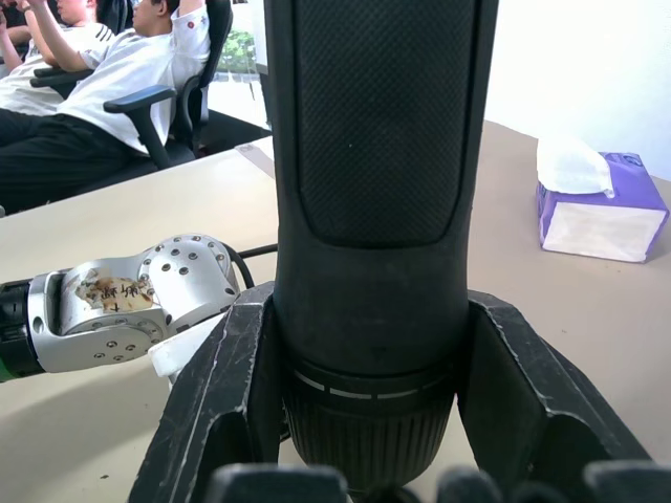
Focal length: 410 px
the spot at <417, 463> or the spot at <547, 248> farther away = the spot at <547, 248>
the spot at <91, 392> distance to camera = 309 millimetres
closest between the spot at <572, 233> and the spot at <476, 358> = the spot at <476, 358>
